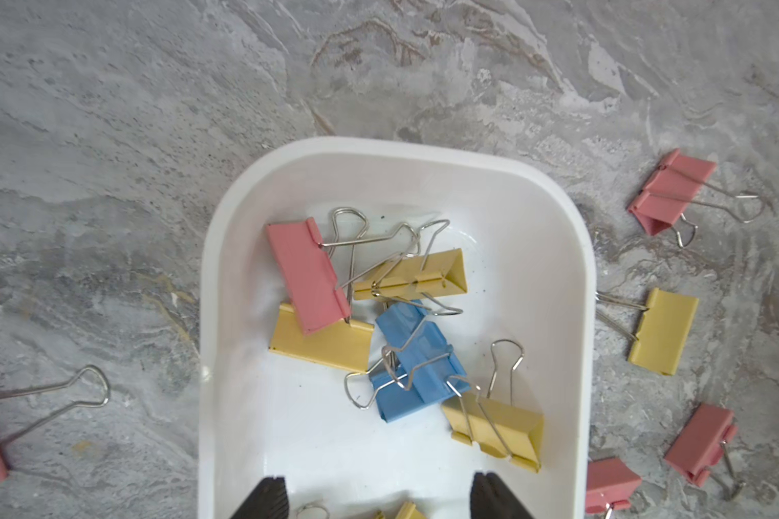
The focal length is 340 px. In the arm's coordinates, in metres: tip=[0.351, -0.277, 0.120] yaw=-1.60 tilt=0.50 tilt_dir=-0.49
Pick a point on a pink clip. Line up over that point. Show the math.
Pink clip: pixel (321, 304)
Going straight down, the gripper lands at: (336, 385)
Offset right in the image ≈ -0.010 m
Offset up in the image ≈ 0.044 m
Image right, in the arm's axes = (cos(yaw), sin(yaw)) = (cos(-1.60), sin(-1.60)) = (-0.029, -1.000)
Image up, in the arm's axes = (-sin(yaw), cos(yaw)) = (1.000, -0.029)
Move = offset right × image right + offset up × image up = -0.010 × (-0.029, -1.000) + 0.044 × (1.000, -0.029) = (0.044, 0.009) m
Goal = tip + move = (0.351, -0.277) + (0.044, 0.009) = (0.395, -0.268) m
Distance to move = √(0.044² + 0.009²) = 0.045 m
Lined up before moving (within 0.02 m)? 0.045 ≥ 0.02, so no
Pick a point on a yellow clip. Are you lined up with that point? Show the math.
Yellow clip: pixel (338, 347)
Going straight down, the gripper lands at: (336, 385)
Offset right in the image ≈ -0.001 m
Offset up in the image ≈ 0.023 m
Image right, in the arm's axes = (cos(yaw), sin(yaw)) = (cos(-1.60), sin(-1.60)) = (-0.029, -1.000)
Image up, in the arm's axes = (-sin(yaw), cos(yaw)) = (1.000, -0.029)
Move = offset right × image right + offset up × image up = -0.001 × (-0.029, -1.000) + 0.023 × (1.000, -0.029) = (0.023, 0.000) m
Goal = tip + move = (0.351, -0.277) + (0.023, 0.000) = (0.374, -0.277) m
Distance to move = √(0.023² + 0.000²) = 0.023 m
Lined up (within 0.02 m)? 0.023 ≥ 0.02, so no
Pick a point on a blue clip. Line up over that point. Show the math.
Blue clip: pixel (406, 317)
Going straight down, the gripper lands at: (336, 385)
Offset right in the image ≈ 0.034 m
Offset up in the image ≈ 0.036 m
Image right, in the arm's axes = (cos(yaw), sin(yaw)) = (cos(-1.60), sin(-1.60)) = (-0.029, -1.000)
Image up, in the arm's axes = (-sin(yaw), cos(yaw)) = (1.000, -0.029)
Move = offset right × image right + offset up × image up = 0.034 × (-0.029, -1.000) + 0.036 × (1.000, -0.029) = (0.035, -0.035) m
Goal = tip + move = (0.351, -0.277) + (0.035, -0.035) = (0.386, -0.312) m
Distance to move = √(0.035² + (-0.035)²) = 0.049 m
Lined up before moving (within 0.02 m)? 0.049 ≥ 0.02, so no
